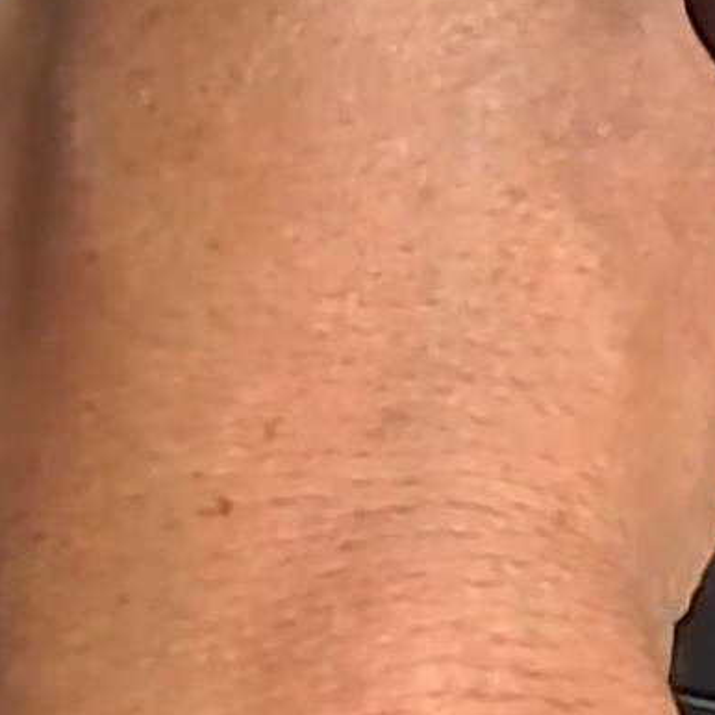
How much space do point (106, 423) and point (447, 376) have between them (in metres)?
0.022

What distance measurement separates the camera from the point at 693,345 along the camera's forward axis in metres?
0.114

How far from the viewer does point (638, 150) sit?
4.54 inches

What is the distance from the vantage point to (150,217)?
10.2 centimetres

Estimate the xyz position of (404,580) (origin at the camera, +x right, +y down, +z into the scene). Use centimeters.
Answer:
(0.3, 1.3, 8.5)

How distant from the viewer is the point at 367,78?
4.11 inches

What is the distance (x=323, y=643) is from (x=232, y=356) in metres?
0.021

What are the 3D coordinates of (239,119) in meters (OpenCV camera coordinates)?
(-0.008, -0.017, 0.104)

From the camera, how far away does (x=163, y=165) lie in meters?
0.104

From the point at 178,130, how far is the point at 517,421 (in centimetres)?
3.2

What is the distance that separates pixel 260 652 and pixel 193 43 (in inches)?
1.83

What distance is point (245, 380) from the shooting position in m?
0.094

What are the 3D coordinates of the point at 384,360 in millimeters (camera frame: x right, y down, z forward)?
(2, 0, 95)

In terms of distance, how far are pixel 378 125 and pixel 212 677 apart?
4.0 cm

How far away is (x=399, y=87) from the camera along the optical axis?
4.11 inches

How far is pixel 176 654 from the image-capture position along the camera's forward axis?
0.086 m

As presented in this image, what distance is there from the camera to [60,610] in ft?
0.297
